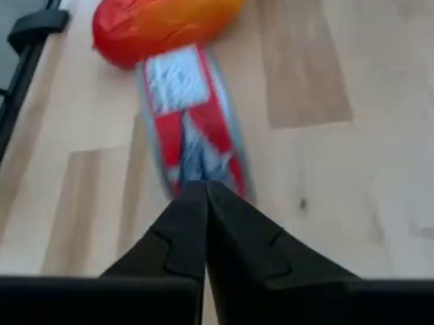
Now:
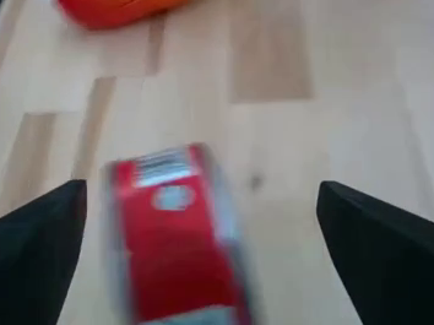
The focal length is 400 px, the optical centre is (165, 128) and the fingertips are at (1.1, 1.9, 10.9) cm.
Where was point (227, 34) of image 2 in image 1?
[260, 63]
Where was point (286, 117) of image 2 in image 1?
[327, 139]
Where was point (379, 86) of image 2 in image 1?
[417, 102]
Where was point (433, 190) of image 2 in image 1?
out of view
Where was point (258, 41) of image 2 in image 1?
[290, 66]
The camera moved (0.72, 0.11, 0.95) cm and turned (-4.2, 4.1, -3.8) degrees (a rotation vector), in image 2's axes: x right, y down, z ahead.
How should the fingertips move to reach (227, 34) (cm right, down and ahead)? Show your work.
Match in image 1: (260, 63)
Lens distortion: small
Without the rotation = (260, 63) rotated by (4.2, -4.1, 3.8) degrees = (236, 39)
Parallax in x = 236 - 227 = 9 px, too small to triangulate
Depth by eye ≈ 25.9 cm
Right of the camera = (x - centre x) * depth / focal length = (227 - 165) * 25.9 / 400 = 4.0 cm
Down from the camera = (y - centre y) * depth / focal length = (34 - 128) * 25.9 / 400 = -6.1 cm
Offset = (right, down, depth) - fingertips = (4.0, -6.1, 25.9) - (1.1, 1.9, 10.9) = (2.9, -8.0, 15.0) cm
Between the fingers? no
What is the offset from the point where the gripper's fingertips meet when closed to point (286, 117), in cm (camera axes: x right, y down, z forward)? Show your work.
Match in image 1: (327, 139)
Lens distortion: small
Without the rotation = (327, 139) rotated by (4.2, -4.1, 3.8) degrees = (294, 119)
Parallax in x = 294 - 286 = 8 px, too small to triangulate
Depth by eye ≈ 21.6 cm
Right of the camera = (x - centre x) * depth / focal length = (286 - 165) * 21.6 / 400 = 6.5 cm
Down from the camera = (y - centre y) * depth / focal length = (117 - 128) * 21.6 / 400 = -0.6 cm
Offset = (right, down, depth) - fingertips = (6.5, -0.6, 21.6) - (1.1, 1.9, 10.9) = (5.4, -2.5, 10.7) cm
Between the fingers? no
